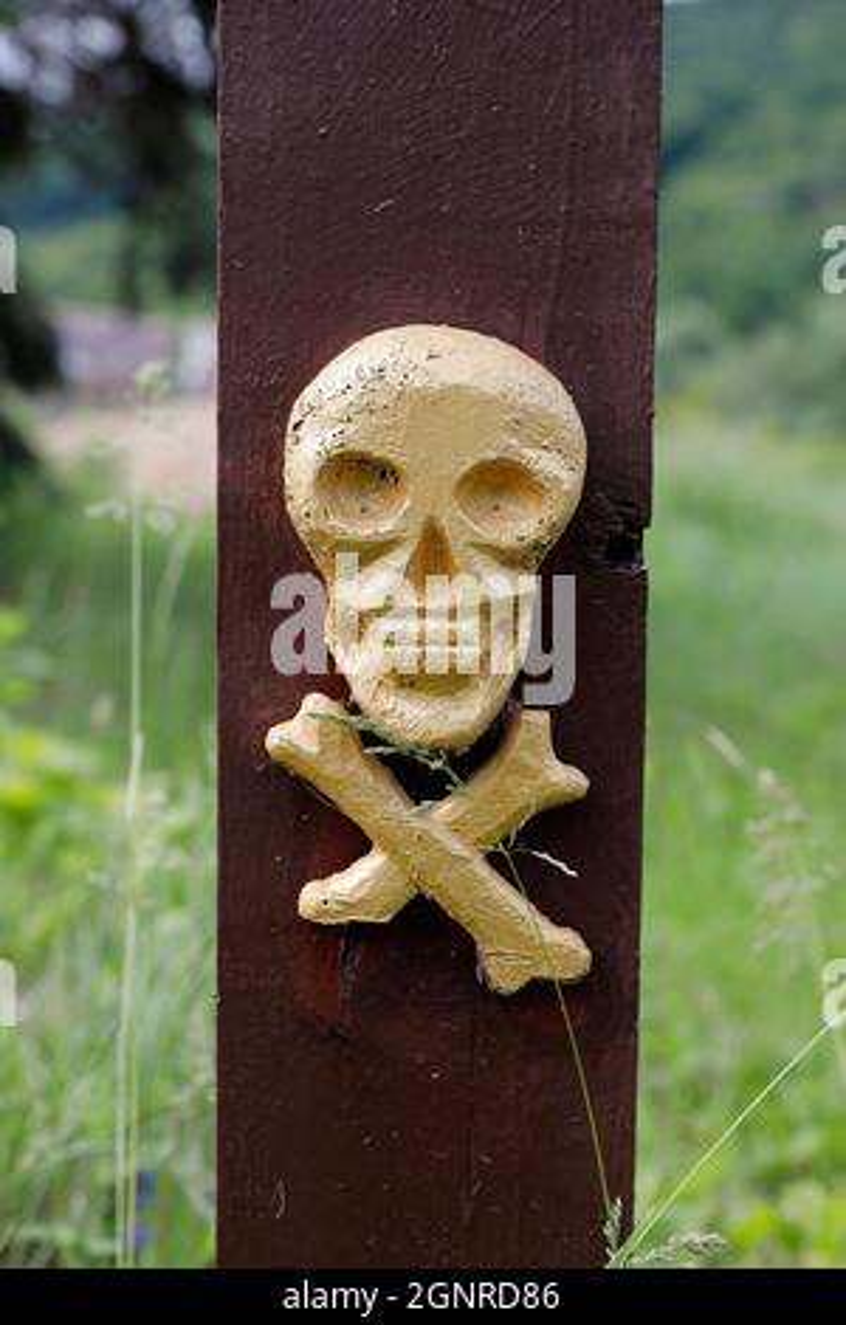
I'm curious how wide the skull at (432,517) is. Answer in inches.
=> 3.4 in
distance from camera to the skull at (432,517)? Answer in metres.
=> 0.859 m
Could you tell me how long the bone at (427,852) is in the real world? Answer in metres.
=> 0.125 m
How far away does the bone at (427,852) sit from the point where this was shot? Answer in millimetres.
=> 878 mm
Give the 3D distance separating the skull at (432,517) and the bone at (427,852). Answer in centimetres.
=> 10.9 cm
